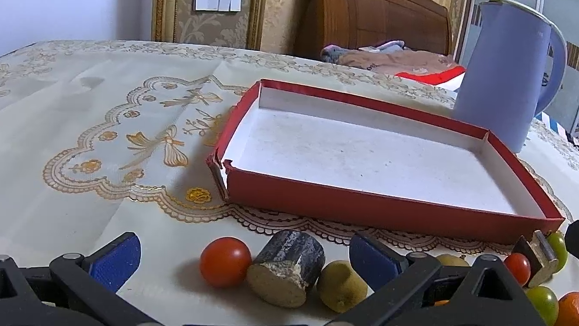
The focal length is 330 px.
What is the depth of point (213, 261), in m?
0.16
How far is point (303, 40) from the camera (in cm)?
124.8
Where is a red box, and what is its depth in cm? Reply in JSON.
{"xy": [295, 149], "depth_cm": 30.4}
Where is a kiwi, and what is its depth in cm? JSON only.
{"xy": [341, 288], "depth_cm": 15.0}
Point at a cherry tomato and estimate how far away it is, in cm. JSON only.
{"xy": [225, 259], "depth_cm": 15.8}
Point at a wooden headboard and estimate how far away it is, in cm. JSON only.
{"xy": [356, 8], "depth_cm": 128.8}
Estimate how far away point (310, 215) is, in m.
0.22
